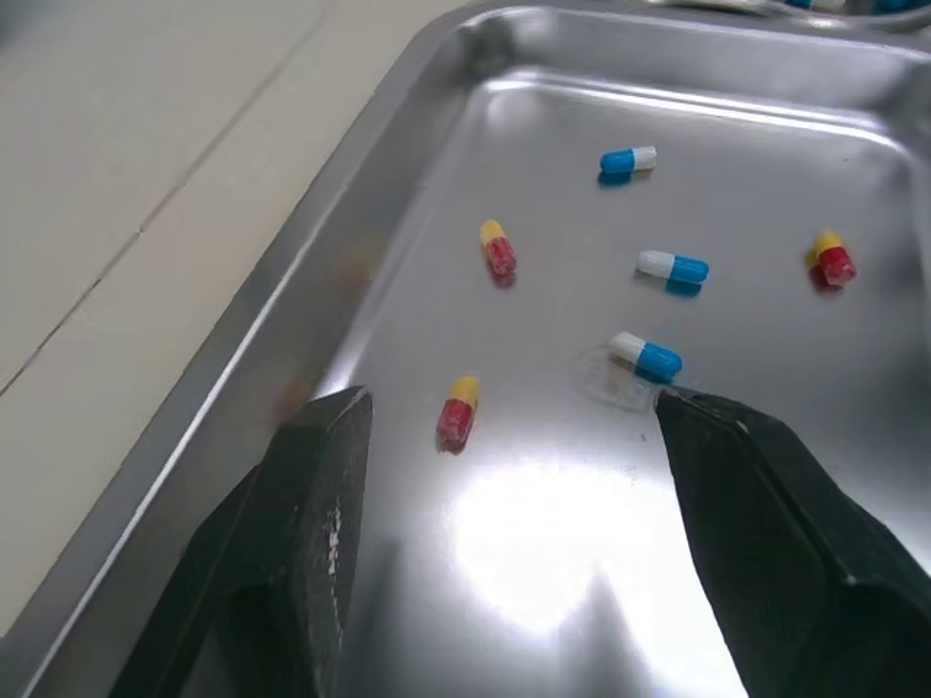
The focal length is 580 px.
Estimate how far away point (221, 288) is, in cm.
19.4
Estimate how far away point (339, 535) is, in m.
0.07
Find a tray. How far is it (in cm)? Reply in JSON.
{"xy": [525, 563], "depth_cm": 13.3}
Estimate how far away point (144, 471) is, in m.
0.12
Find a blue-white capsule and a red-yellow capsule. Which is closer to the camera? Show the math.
Blue-white capsule: pixel (664, 265), depth ≈ 17.5 cm
Red-yellow capsule: pixel (457, 415), depth ≈ 15.0 cm
Depths: 15.0 < 17.5
Closer: red-yellow capsule
